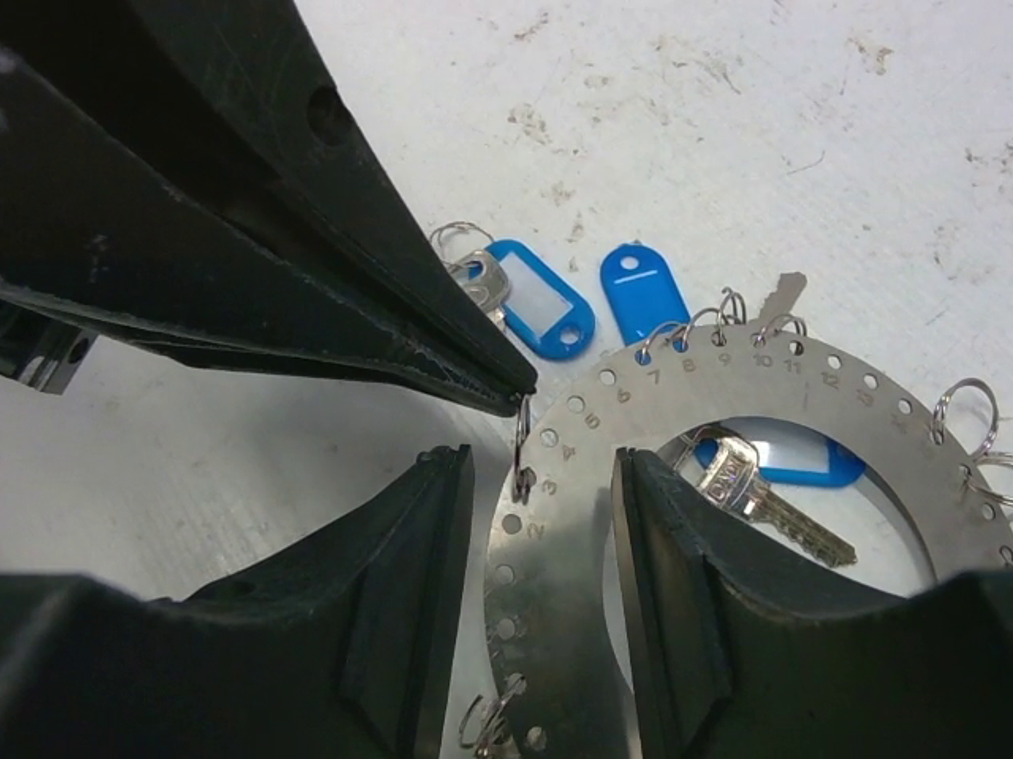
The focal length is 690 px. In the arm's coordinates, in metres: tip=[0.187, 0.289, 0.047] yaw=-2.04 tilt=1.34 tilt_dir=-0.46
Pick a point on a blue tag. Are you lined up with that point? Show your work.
Blue tag: at (641, 291)
Going straight down, the gripper lands at: (545, 484)
Offset right in the image ≈ 0.028 m
Offset up in the image ≈ 0.070 m
Image right, in the arm's axes = (cos(yaw), sin(yaw)) = (cos(-2.04), sin(-2.04)) = (-0.452, -0.892)
Image up, in the arm's axes = (-sin(yaw), cos(yaw)) = (0.892, -0.452)
Move = offset right × image right + offset up × image up = 0.028 × (-0.452, -0.892) + 0.070 × (0.892, -0.452) = (0.050, -0.057) m
Goal = tip + move = (0.187, 0.289) + (0.050, -0.057) = (0.237, 0.232) m
Length of the move = √(0.050² + (-0.057)²) = 0.076 m
Lined up (within 0.02 m)? 0.076 ≥ 0.02, so no
